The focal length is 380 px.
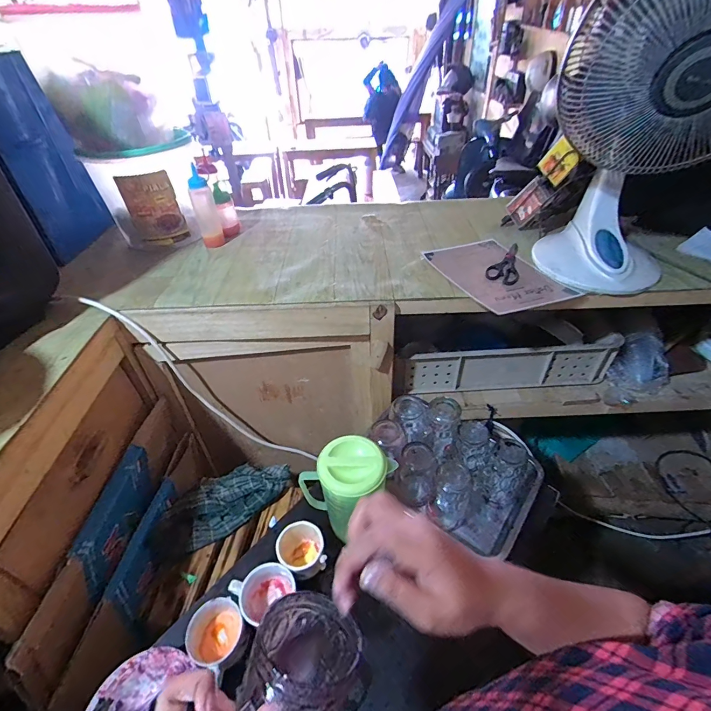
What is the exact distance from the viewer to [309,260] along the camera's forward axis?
36.20 inches

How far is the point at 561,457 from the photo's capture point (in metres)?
1.448

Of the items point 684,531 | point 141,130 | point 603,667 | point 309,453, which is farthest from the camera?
point 684,531

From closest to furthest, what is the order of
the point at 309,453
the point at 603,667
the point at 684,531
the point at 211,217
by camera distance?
1. the point at 603,667
2. the point at 211,217
3. the point at 309,453
4. the point at 684,531

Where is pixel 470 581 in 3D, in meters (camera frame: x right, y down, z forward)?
(0.080, 0.158, 0.264)

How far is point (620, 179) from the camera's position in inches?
30.54

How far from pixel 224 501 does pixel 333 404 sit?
0.349 m

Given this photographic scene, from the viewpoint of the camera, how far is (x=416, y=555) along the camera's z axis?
25.4cm

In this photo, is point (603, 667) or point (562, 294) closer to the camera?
point (603, 667)

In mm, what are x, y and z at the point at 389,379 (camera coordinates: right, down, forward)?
(82, 57, 900)

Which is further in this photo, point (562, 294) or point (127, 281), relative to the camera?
point (127, 281)

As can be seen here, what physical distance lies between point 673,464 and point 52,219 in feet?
7.348

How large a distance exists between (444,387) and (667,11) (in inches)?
30.42

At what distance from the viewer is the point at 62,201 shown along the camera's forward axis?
3.389 ft

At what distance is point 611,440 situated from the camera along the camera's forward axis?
1.594 metres

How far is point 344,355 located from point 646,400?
83.3 centimetres

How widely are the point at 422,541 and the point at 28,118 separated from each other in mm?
1337

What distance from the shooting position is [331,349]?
88.7 cm

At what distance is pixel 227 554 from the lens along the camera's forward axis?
80.9cm

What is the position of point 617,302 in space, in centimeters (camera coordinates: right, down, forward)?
(56.8, -11.5, 82.1)

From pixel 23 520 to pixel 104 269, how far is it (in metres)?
0.588

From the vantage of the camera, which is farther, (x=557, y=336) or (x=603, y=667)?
(x=557, y=336)

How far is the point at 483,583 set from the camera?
0.891ft
